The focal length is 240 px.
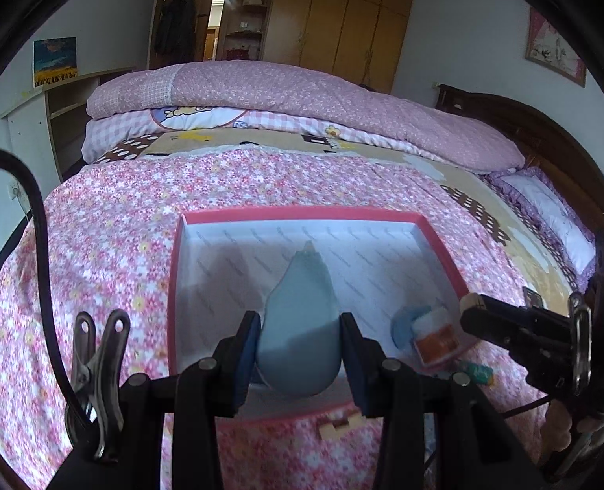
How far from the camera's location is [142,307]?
0.537ft

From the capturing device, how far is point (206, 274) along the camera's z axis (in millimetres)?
197

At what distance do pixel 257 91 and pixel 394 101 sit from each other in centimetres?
51.1

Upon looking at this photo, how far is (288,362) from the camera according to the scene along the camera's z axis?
10.1 cm

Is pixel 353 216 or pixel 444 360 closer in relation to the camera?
pixel 444 360

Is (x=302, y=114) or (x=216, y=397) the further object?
(x=302, y=114)

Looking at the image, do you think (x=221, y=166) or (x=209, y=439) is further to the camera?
(x=221, y=166)

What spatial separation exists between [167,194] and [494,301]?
0.389 meters

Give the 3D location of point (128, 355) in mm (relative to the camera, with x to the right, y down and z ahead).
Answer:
(-131, 82, 132)

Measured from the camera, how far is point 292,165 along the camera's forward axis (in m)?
0.403

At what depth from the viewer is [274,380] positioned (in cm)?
9.8

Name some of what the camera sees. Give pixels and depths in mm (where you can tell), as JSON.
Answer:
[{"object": "pink-rimmed box", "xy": [299, 215], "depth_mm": 242}, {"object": "headboard", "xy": [542, 137]}, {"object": "orange label", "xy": [436, 339], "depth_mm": 166}, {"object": "green tube", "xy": [479, 372], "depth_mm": 178}]

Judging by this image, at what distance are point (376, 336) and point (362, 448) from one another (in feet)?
0.330

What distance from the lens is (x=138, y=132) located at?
50.6cm

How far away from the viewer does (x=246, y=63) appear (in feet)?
1.943

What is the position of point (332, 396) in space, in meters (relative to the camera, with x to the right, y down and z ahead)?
(0.024, 0.112, 0.152)

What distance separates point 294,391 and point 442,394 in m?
0.065

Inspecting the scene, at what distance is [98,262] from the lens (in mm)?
180
